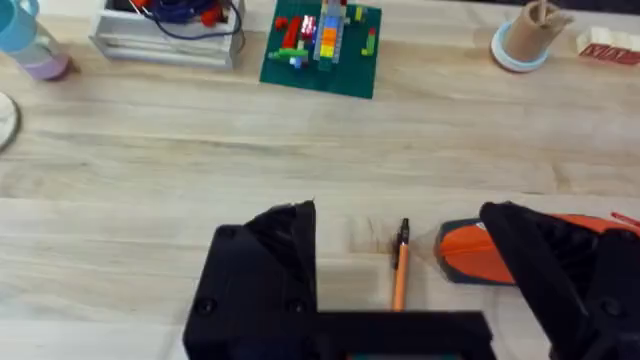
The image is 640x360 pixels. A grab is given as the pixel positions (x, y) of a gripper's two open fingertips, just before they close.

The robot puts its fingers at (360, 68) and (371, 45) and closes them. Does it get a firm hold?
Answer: No

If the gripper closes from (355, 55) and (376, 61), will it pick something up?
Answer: Yes

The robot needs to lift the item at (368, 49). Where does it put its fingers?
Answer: [[358, 42], [380, 46]]

